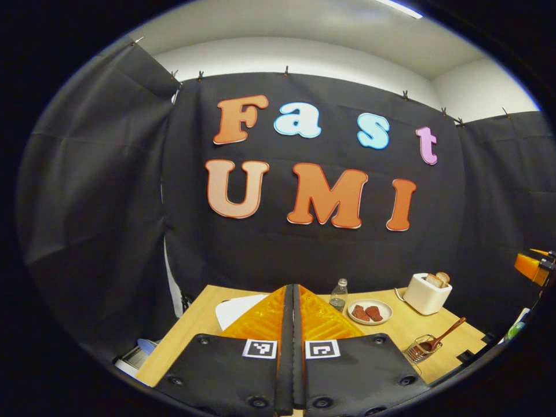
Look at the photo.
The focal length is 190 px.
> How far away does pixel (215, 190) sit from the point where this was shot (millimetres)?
875 millimetres
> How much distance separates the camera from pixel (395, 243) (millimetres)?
805 millimetres
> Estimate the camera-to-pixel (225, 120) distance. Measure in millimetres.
847 millimetres
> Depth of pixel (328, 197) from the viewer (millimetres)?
816 millimetres
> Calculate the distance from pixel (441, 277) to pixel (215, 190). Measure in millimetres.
1134 millimetres
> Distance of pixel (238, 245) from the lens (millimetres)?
885 millimetres
